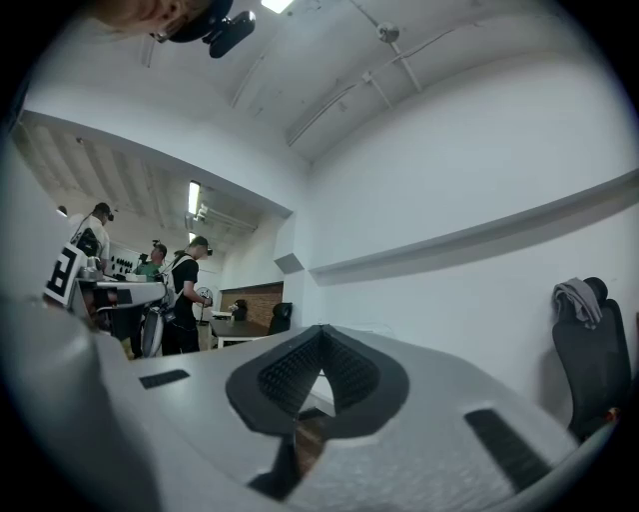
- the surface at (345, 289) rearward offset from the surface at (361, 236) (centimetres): 17
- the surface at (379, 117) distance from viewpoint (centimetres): 125
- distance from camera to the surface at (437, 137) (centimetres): 77
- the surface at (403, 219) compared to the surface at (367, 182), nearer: surface at (403, 219)
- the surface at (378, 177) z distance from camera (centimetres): 111
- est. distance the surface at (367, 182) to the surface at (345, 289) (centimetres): 94
